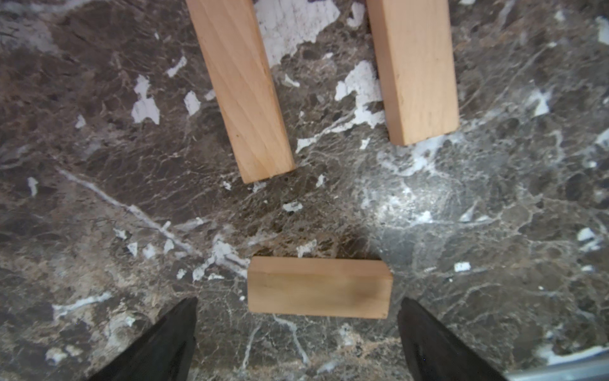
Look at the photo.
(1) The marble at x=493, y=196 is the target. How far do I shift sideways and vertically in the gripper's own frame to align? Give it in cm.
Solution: Move the gripper 10.2 centimetres right and 3.5 centimetres up.
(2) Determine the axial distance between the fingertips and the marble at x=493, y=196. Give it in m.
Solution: 0.035 metres in the pointing direction.
